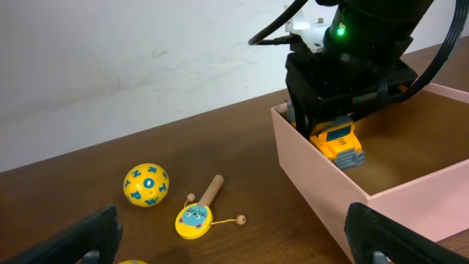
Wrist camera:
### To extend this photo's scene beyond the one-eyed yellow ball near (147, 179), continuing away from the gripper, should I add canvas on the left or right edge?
left

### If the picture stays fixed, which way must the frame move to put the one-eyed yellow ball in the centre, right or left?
left

